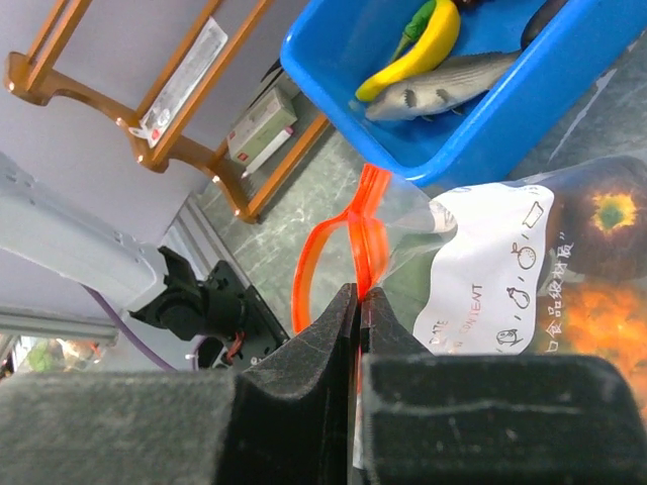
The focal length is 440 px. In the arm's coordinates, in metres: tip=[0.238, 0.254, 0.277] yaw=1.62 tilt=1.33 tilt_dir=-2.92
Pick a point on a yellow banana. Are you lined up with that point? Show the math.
Yellow banana: at (439, 37)
Where the gripper would land if it went straight down: (564, 371)
Error right in the picture ≈ -0.066 m
Error up in the picture ≈ 0.363 m
Picture right, in the arm's axes = (cos(yaw), sin(yaw)) = (cos(1.62), sin(1.62)) = (-0.049, 0.999)
Picture up, in the arm's axes = (-sin(yaw), cos(yaw)) = (-0.999, -0.049)
Move = error right × picture right + error up × picture up = -0.066 × (-0.049, 0.999) + 0.363 × (-0.999, -0.049) = (-0.359, -0.084) m
Goal = tip + move = (0.238, 0.254) + (-0.359, -0.084) = (-0.121, 0.170) m
Length of the move = √((-0.359)² + (-0.084)²) = 0.369 m
Lined up (within 0.02 m)? 0.369 ≥ 0.02, so no
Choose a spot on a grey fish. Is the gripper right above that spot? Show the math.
Grey fish: at (436, 91)
Where the gripper would land if it went straight down: (564, 371)
Error right in the picture ≈ -0.072 m
Error up in the picture ≈ 0.285 m
Picture right, in the arm's axes = (cos(yaw), sin(yaw)) = (cos(1.62), sin(1.62)) = (-0.049, 0.999)
Picture up, in the arm's axes = (-sin(yaw), cos(yaw)) = (-0.999, -0.049)
Move = error right × picture right + error up × picture up = -0.072 × (-0.049, 0.999) + 0.285 × (-0.999, -0.049) = (-0.281, -0.086) m
Goal = tip + move = (0.238, 0.254) + (-0.281, -0.086) = (-0.043, 0.168) m
Length of the move = √((-0.281)² + (-0.086)²) = 0.294 m
Lined up (within 0.02 m)? 0.294 ≥ 0.02, so no
